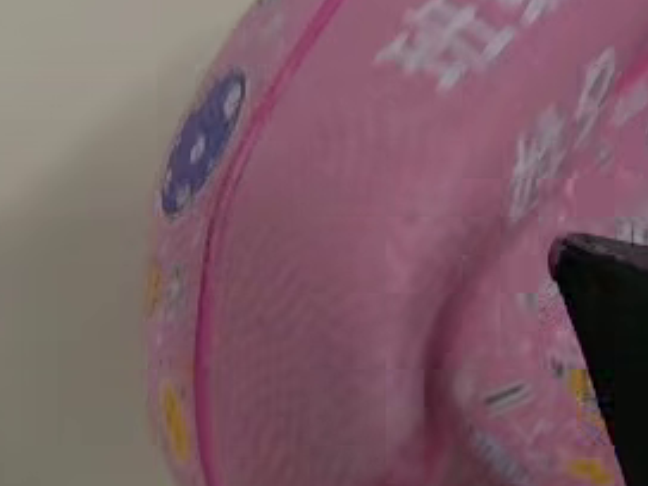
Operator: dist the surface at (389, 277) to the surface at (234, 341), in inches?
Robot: The surface at (389, 277) and the surface at (234, 341) are 0.9 in apart.
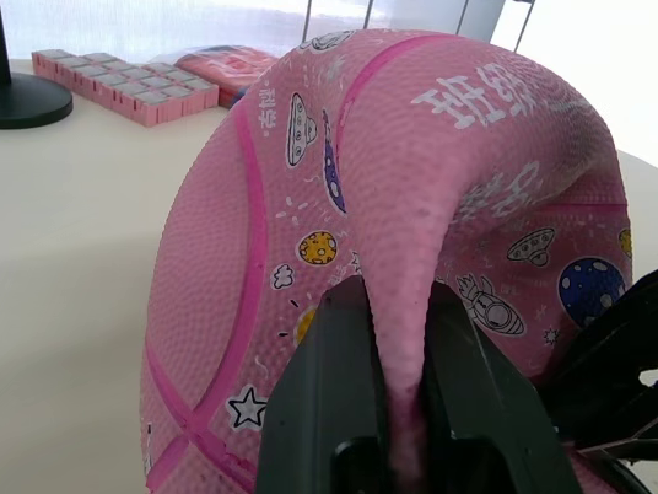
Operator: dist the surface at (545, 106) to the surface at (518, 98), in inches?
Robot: The surface at (545, 106) and the surface at (518, 98) are 0.4 in apart.
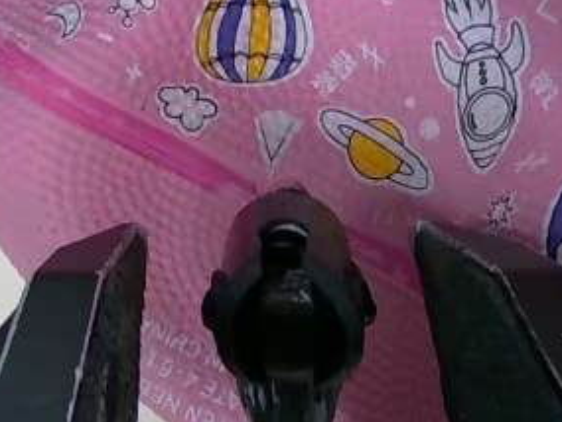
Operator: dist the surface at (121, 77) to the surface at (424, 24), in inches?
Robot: The surface at (121, 77) and the surface at (424, 24) are 1.8 in apart.
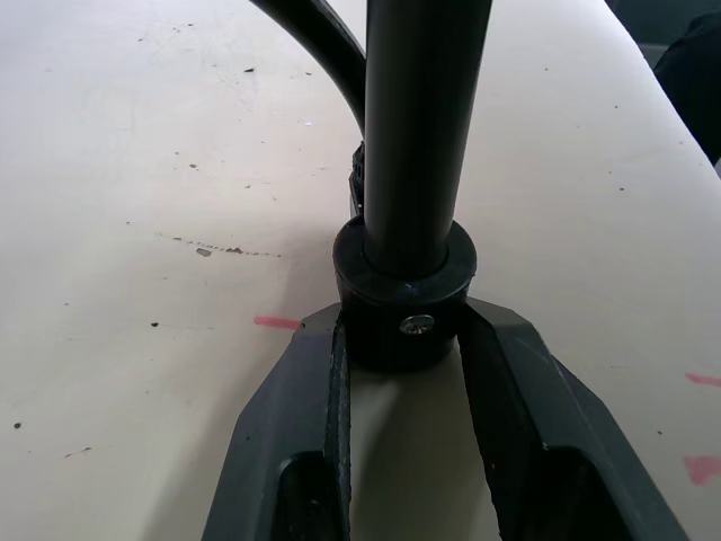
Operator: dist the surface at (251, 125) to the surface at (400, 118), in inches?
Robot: The surface at (251, 125) and the surface at (400, 118) are 4.3 in apart.
